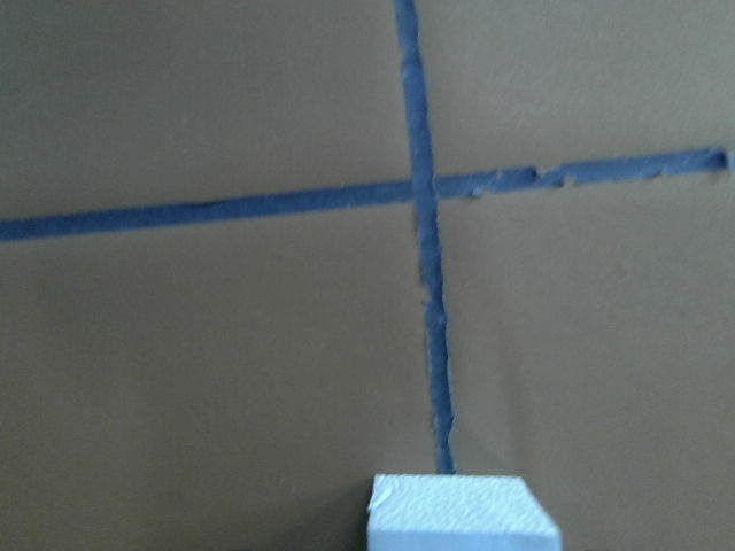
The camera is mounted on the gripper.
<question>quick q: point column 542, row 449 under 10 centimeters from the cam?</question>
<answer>No.</answer>
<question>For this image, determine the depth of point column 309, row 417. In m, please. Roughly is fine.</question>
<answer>Roughly 0.22 meters from the viewpoint.</answer>
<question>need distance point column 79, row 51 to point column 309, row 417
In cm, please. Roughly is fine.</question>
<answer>About 19 centimeters.</answer>
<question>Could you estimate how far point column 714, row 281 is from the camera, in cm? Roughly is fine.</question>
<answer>I'd say 22 centimeters.</answer>
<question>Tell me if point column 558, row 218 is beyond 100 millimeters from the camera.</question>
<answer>Yes.</answer>
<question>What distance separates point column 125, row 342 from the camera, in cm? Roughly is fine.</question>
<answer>Somewhere near 23 centimeters.</answer>
